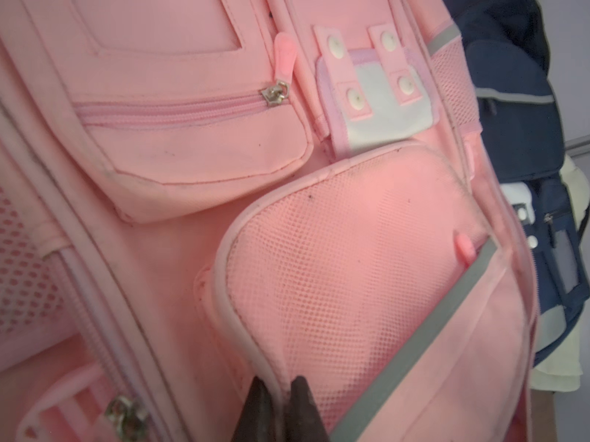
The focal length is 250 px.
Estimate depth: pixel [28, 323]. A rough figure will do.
Approx. 8cm.

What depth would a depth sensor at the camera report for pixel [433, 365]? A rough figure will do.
Approx. 12cm.

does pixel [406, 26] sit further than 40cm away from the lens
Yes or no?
No.

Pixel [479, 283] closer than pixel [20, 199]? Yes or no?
No.

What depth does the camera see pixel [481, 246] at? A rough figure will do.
Approx. 18cm.

